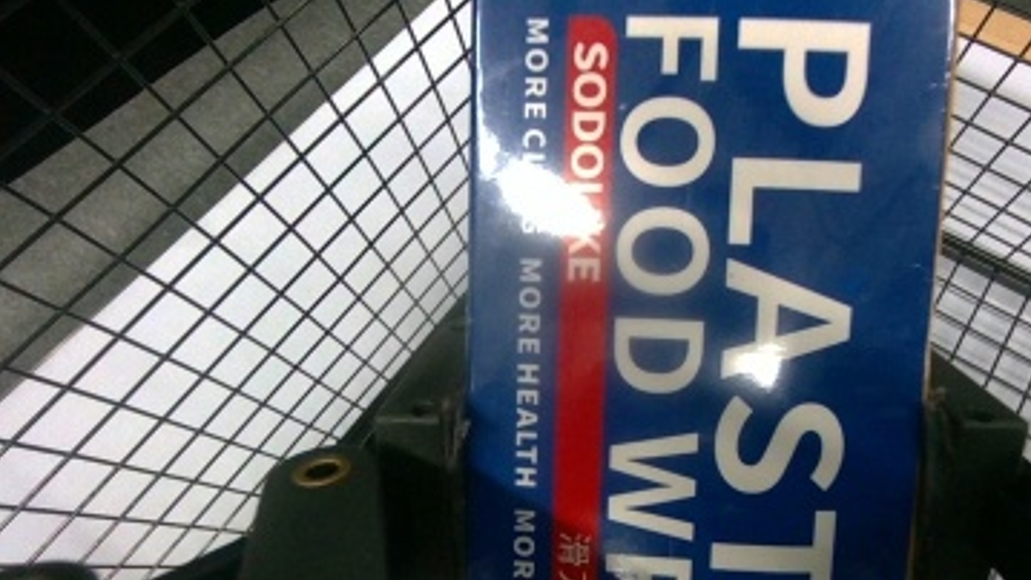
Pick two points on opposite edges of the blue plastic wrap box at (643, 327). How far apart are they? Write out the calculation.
Actual size ~ 4.6 cm
Opposite edges: (468, 324), (925, 334)
Size in pixels = sqrt((925 - 468)**2 + (334 - 324)**2) = 457 px
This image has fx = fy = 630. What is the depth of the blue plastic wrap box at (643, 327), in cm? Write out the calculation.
Distance = focal length * actual size / size in pixels = 630 * 4.6 / 457 = 6.3 cm
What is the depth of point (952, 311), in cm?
22.2
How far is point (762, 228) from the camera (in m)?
0.061
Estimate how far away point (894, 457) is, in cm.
6.3
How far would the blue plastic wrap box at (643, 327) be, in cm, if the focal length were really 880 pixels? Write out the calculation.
Distance = focal length * actual size / size in pixels = 880 * 4.6 / 457 = 8.9 cm
